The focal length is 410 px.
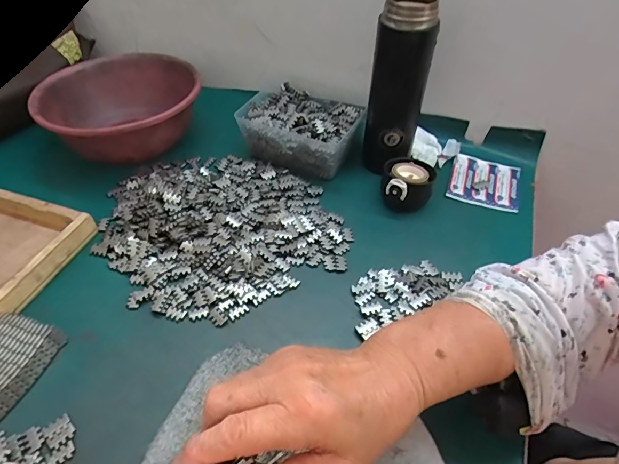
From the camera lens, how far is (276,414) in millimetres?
225

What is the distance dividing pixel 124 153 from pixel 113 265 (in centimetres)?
15.6

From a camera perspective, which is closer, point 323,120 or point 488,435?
point 488,435

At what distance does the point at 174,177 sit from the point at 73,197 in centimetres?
13.5

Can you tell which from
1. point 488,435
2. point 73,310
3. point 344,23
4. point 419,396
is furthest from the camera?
point 344,23

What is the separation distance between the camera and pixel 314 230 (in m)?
0.476

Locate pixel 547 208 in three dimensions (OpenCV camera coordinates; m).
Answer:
(0.375, -0.037, 0.653)

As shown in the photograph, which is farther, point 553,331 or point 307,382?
point 553,331

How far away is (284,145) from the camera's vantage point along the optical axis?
544mm

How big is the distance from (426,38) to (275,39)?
0.850 ft

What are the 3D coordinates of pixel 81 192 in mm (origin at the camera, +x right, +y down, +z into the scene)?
(-294, -51, 536)

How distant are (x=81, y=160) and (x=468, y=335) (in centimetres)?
53.8

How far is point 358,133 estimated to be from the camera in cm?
54.5

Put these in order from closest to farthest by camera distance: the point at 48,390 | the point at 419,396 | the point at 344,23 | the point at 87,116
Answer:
the point at 419,396 < the point at 48,390 < the point at 344,23 < the point at 87,116

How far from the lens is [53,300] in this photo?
1.387 feet

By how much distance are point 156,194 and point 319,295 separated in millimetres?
229

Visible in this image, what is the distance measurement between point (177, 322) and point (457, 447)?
26.6 cm

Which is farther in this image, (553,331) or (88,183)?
(88,183)

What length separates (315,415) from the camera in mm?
221

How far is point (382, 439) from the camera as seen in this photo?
243 millimetres

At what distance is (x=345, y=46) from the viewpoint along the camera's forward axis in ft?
1.867

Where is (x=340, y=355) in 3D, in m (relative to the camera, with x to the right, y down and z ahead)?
(0.021, 0.081, 0.273)

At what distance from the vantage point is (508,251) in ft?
1.606
